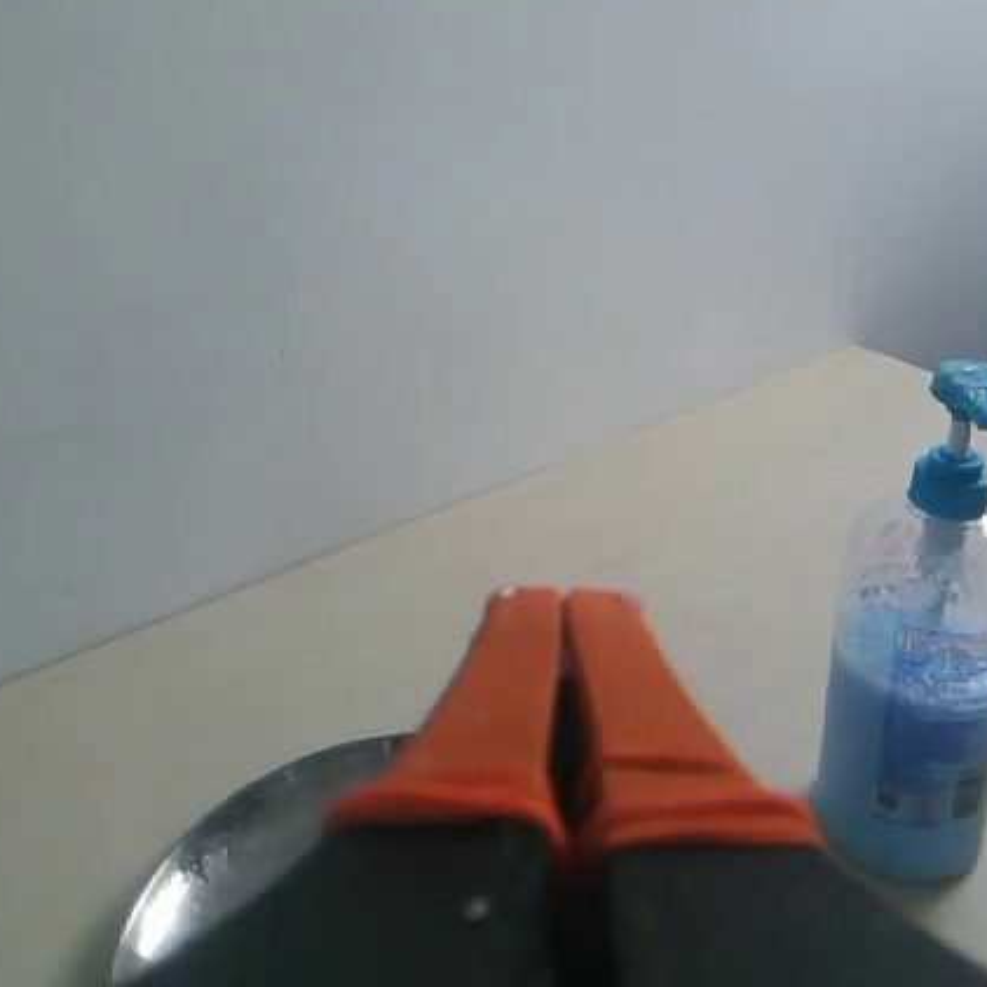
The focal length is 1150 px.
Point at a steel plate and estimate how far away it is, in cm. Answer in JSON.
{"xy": [235, 866], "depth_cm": 56.8}
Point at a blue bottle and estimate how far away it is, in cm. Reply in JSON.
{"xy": [920, 669], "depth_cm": 52.0}
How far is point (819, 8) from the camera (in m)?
0.979
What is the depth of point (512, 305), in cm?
86.8
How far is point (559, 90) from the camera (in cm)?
82.6
